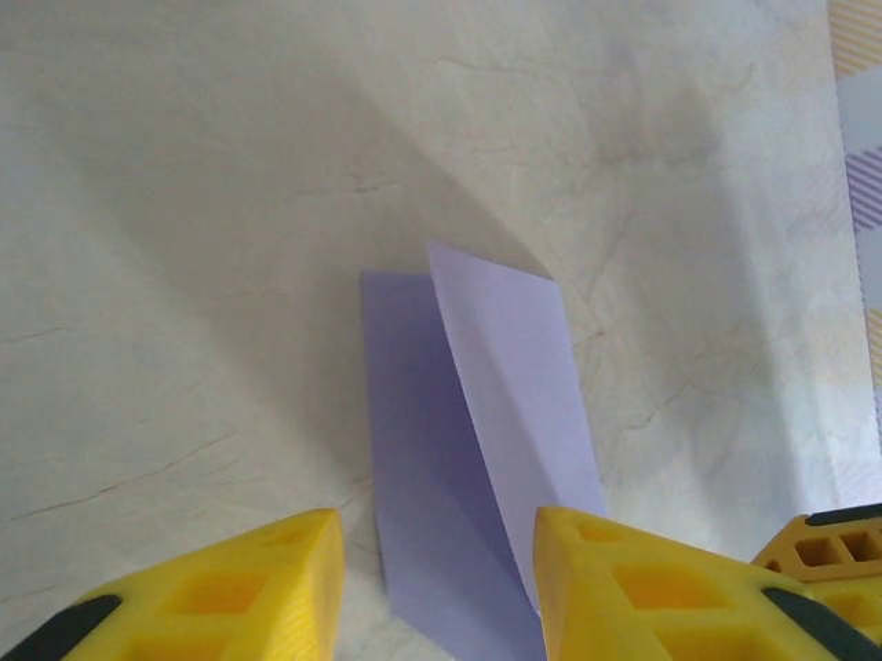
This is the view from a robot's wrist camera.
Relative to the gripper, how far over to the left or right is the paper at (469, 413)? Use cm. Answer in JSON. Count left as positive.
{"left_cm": -1.1}

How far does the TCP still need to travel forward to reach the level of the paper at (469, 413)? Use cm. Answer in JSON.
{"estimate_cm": 8.1}

